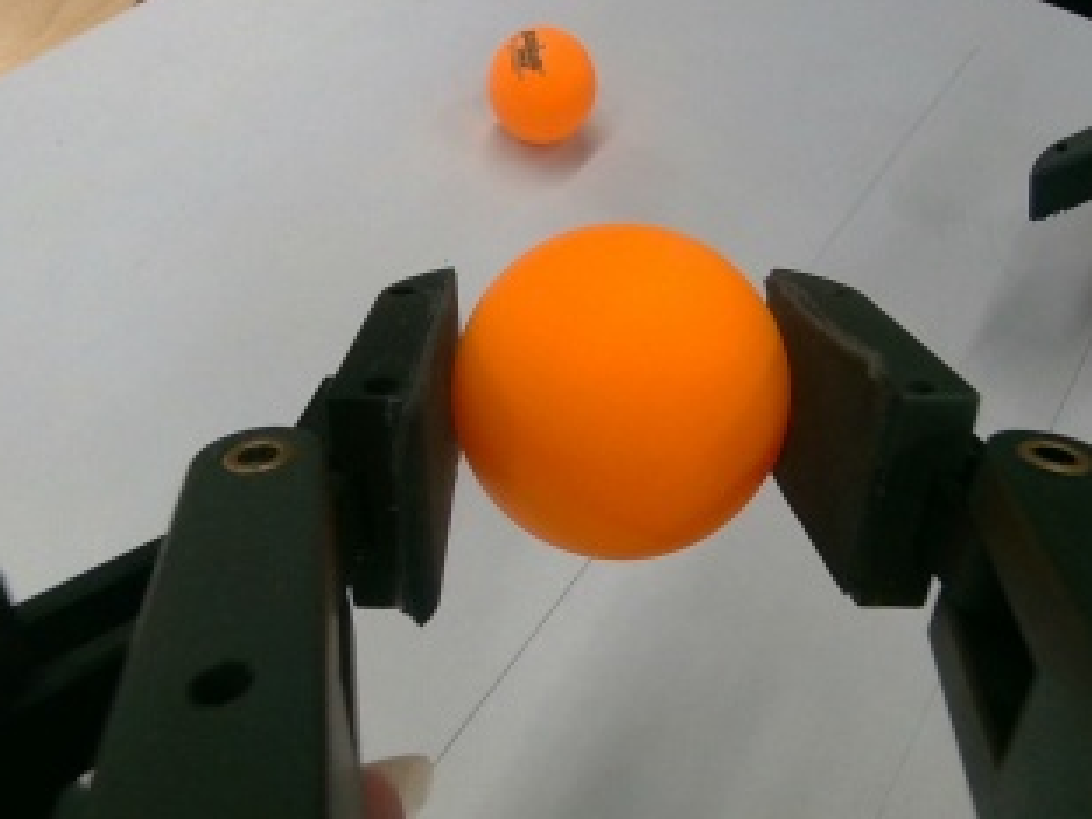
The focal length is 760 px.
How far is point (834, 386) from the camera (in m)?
0.089
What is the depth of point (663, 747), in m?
0.186
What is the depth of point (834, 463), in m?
0.089
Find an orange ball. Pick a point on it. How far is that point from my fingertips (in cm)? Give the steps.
Where the fingertips would meet: pixel (596, 366), depth: about 10.8 cm
Orange ball: pixel (540, 64), depth: about 26.4 cm
Ahead = object depth - fingertip depth = 26.4 - 10.8 = 15.6 cm
Right of the fingertips: about -1.2 cm
Down from the fingertips: about -11.2 cm
Distance = sqrt(ahead^2 + right^2 + down^2) = sqrt(15.6^2 + (-1.2)^2 + (-11.2)^2) = 19.2 cm
